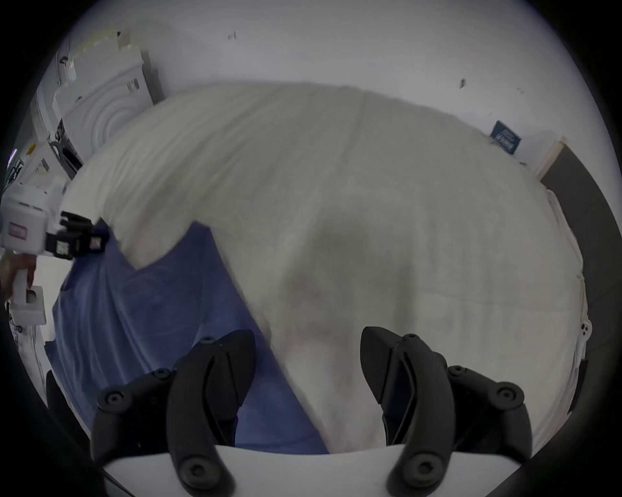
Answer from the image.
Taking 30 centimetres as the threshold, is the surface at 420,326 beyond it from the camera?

no

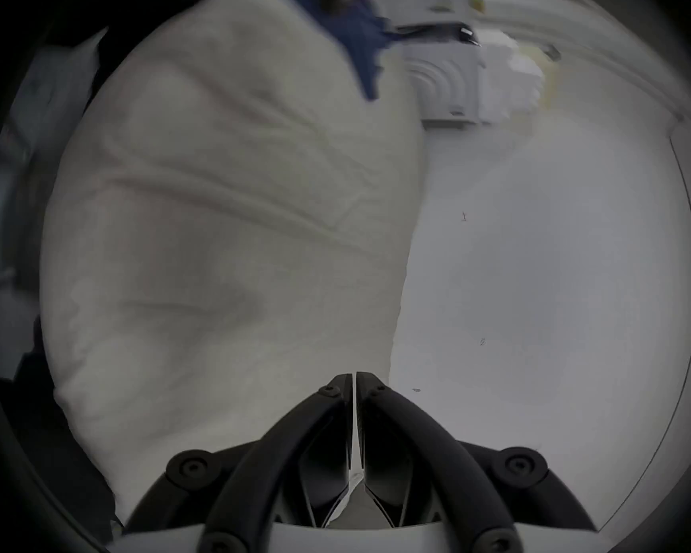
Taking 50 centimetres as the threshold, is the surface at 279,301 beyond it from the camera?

no

